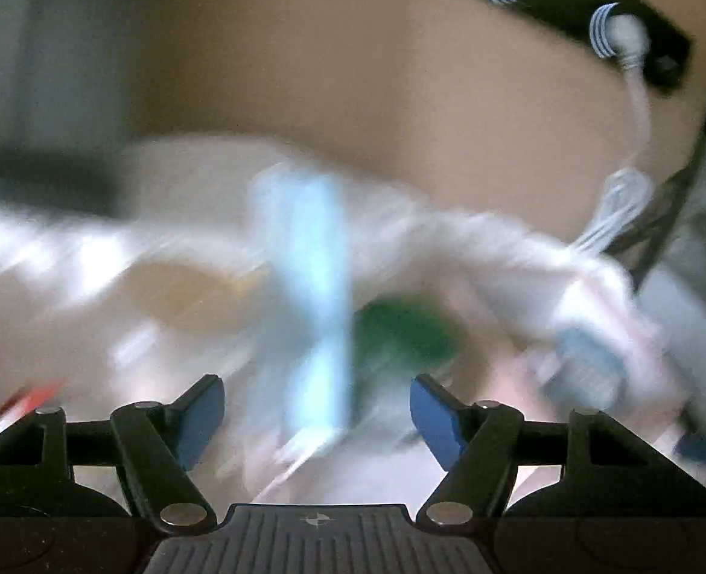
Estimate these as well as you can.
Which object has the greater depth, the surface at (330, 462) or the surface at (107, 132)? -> the surface at (330, 462)
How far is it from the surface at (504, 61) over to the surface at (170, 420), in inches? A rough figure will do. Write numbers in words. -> sixteen inches
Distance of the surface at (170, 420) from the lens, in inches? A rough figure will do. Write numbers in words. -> four inches
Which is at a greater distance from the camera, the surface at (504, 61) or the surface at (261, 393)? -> the surface at (504, 61)
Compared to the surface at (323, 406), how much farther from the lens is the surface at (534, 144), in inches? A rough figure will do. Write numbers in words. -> eight inches
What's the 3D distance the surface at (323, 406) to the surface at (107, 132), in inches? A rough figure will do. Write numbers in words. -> eight inches
